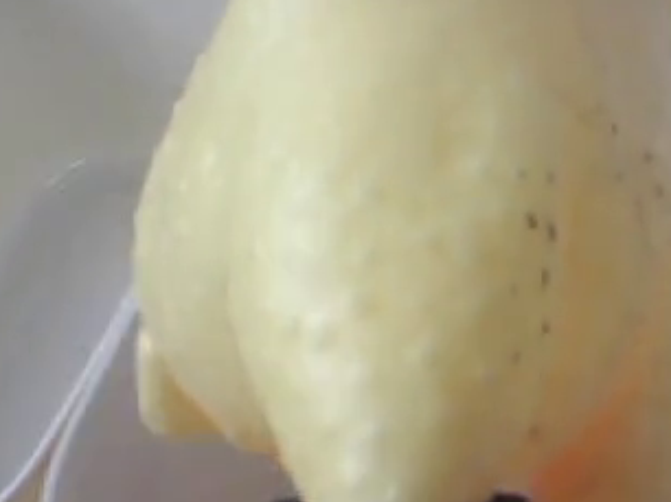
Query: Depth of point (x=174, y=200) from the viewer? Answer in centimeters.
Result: approx. 12.3 cm
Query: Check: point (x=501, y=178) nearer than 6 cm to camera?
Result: no
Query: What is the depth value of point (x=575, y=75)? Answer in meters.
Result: approx. 0.115 m
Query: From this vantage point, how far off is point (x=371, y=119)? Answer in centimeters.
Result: approx. 10.5 cm
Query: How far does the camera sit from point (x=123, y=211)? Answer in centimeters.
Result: approx. 44.8 cm
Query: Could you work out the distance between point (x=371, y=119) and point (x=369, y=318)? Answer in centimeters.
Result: approx. 2.0 cm
